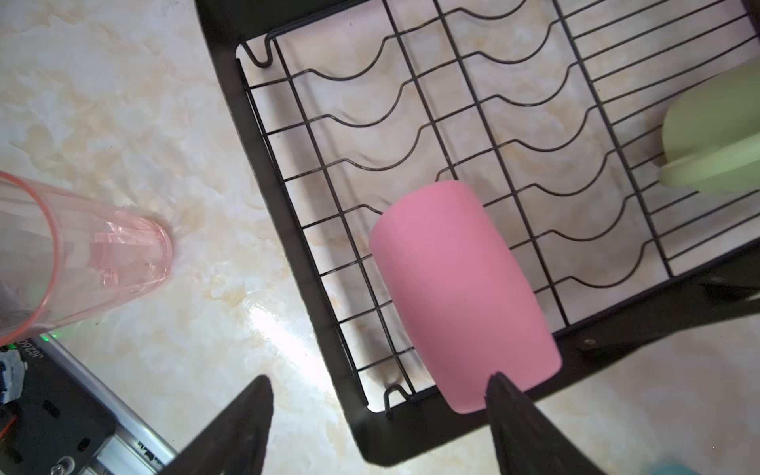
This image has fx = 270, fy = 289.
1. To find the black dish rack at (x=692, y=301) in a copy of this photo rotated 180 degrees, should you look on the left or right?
left
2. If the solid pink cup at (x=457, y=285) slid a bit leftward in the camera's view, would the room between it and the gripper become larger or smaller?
smaller
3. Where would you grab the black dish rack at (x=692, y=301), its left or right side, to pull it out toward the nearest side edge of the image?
right
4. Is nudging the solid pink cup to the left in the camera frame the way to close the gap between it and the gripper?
yes
